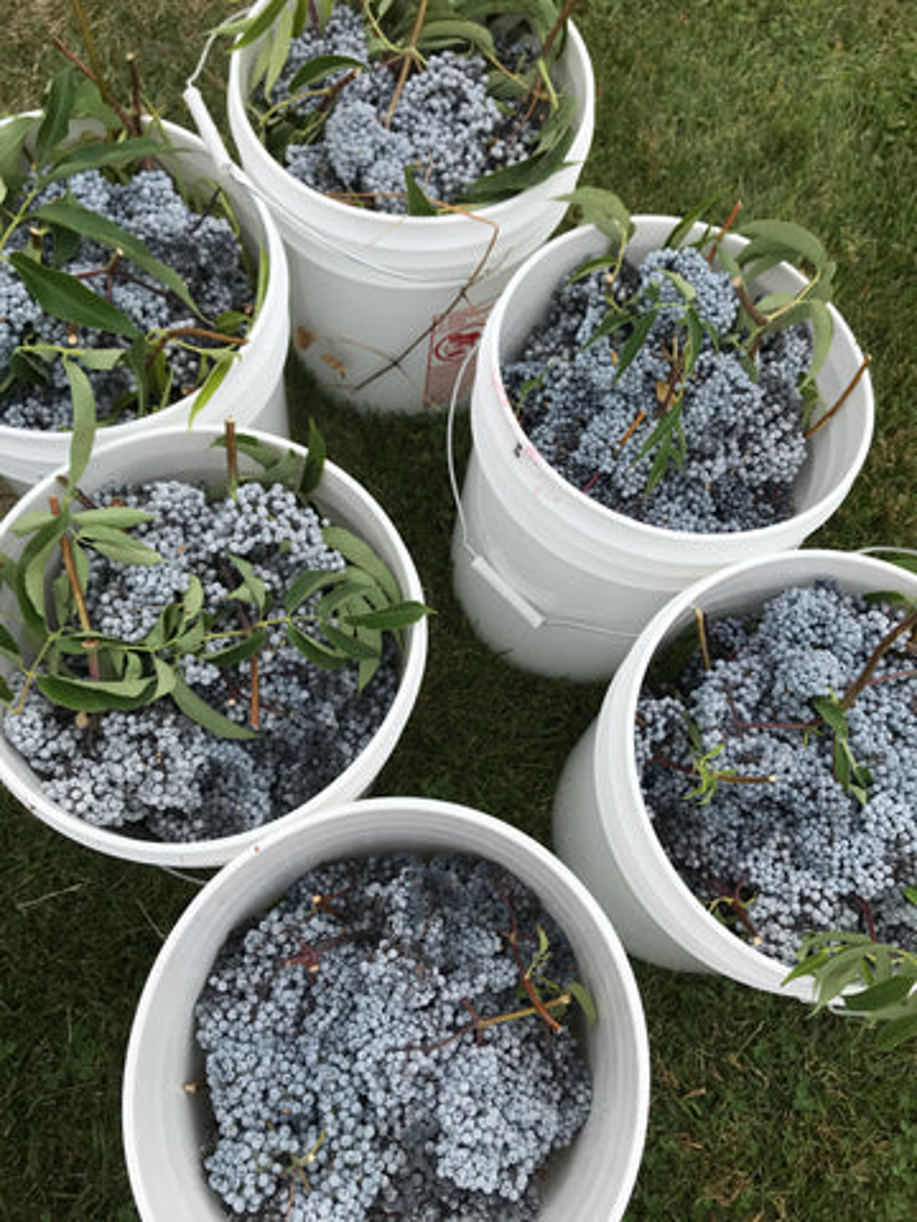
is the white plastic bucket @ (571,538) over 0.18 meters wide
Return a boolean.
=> True
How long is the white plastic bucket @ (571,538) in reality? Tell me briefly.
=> 0.37 meters.
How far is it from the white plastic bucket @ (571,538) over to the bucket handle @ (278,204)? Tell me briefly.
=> Estimated: 0.36 meters.
